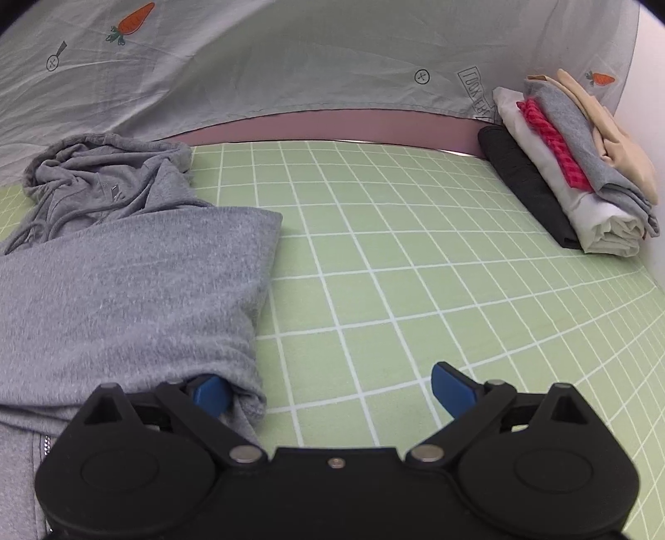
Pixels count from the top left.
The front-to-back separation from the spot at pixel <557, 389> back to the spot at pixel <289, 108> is 30.5 cm.
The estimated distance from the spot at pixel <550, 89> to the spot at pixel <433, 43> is 20.3 cm.
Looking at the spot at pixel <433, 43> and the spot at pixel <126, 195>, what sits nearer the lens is the spot at pixel <126, 195>.
